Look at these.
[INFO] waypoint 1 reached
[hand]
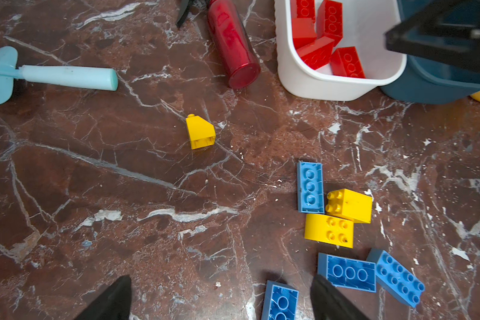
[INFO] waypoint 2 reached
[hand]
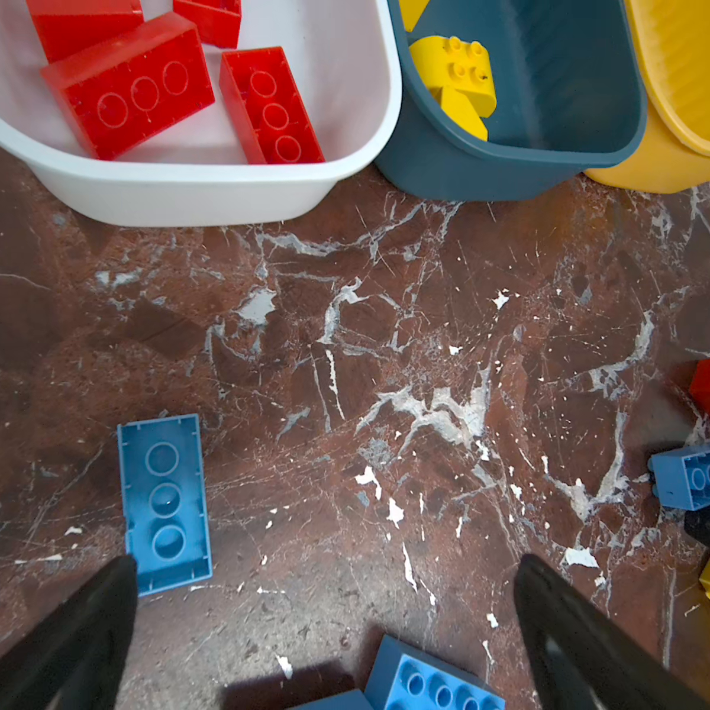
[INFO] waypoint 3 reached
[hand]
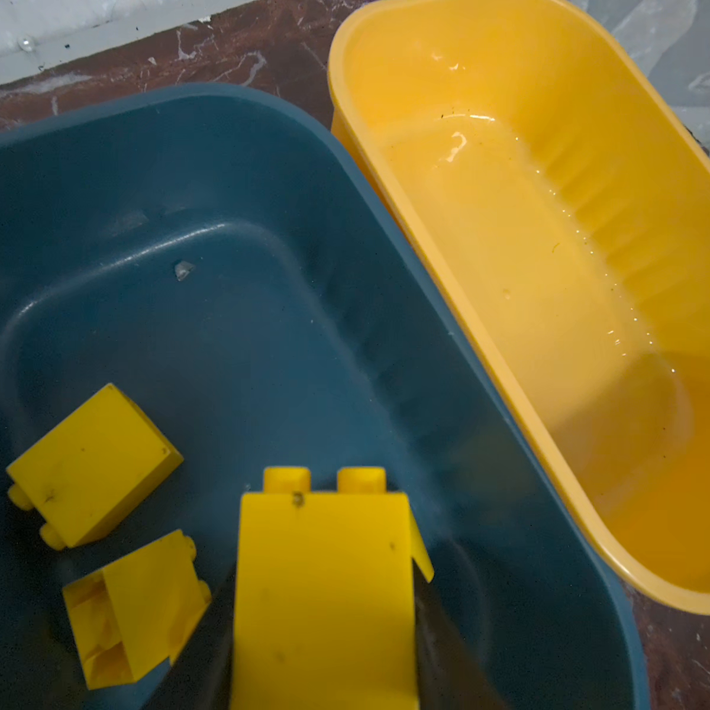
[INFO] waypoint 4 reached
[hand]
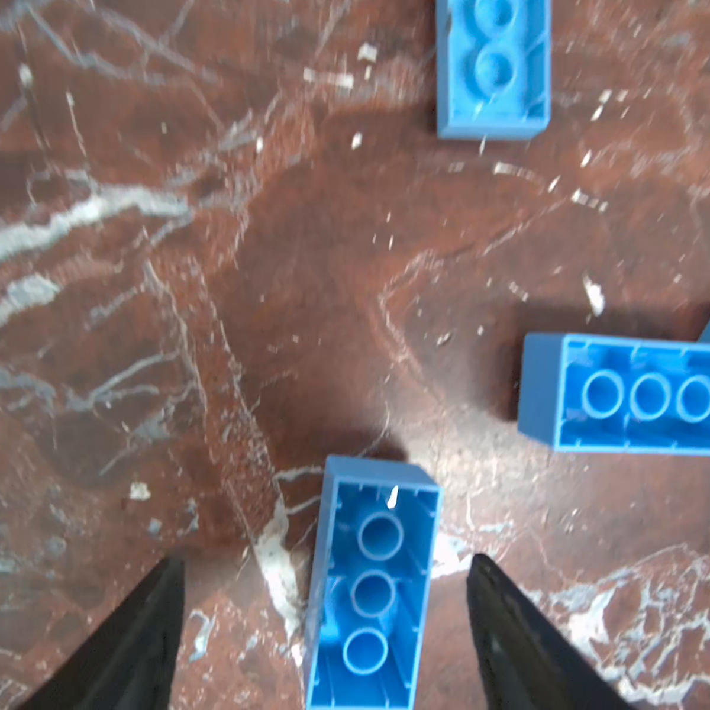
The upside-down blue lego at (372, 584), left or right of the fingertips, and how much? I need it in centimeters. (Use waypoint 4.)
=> right: 1.5
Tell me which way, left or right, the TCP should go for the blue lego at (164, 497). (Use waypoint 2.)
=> left
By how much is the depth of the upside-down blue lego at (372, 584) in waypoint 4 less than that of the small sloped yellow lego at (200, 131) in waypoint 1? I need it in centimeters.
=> 13.2
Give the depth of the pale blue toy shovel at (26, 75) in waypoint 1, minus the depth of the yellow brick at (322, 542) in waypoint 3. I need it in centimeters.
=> 17.1
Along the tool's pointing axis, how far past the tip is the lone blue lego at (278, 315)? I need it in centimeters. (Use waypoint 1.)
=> 7.7
